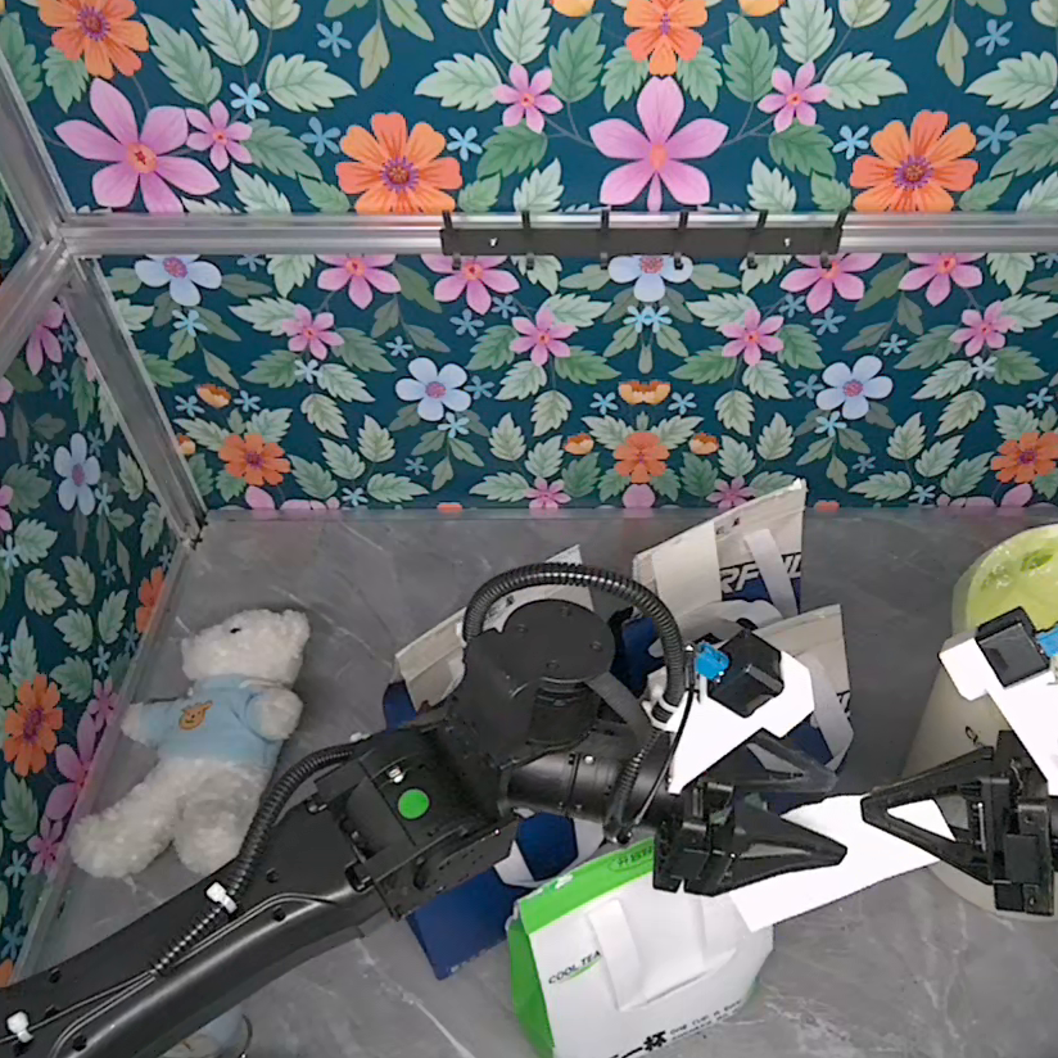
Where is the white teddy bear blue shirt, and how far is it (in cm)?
(212, 741), 94.2 cm
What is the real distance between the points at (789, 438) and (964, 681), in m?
0.732
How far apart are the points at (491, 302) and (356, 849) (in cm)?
73.2
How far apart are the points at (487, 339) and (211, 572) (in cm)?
45.4
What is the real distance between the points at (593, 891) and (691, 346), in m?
0.654
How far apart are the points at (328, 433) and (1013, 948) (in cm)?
94.3
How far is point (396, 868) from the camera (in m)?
0.445
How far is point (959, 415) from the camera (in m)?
1.149
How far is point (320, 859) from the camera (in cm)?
44.8
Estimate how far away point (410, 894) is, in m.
0.467
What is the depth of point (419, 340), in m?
1.068
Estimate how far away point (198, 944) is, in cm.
42.4
